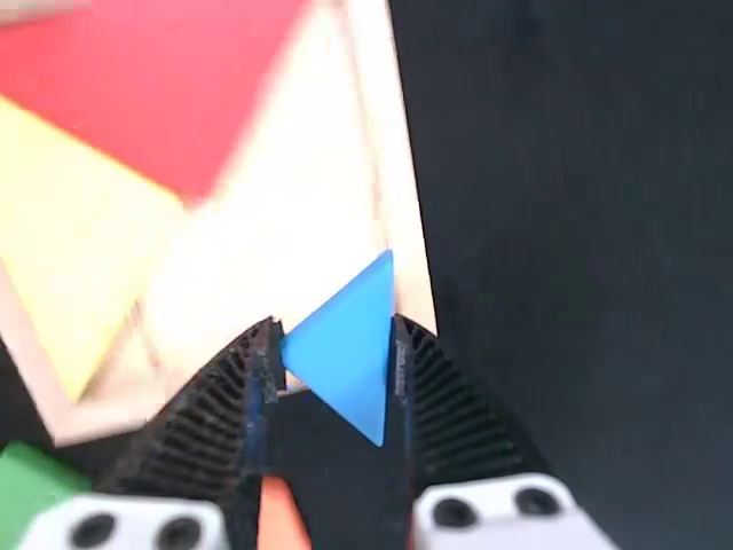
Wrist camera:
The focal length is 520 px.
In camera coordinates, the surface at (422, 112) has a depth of 15 centimeters.
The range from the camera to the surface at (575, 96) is 16 centimeters.
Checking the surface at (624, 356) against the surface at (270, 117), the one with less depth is the surface at (270, 117).
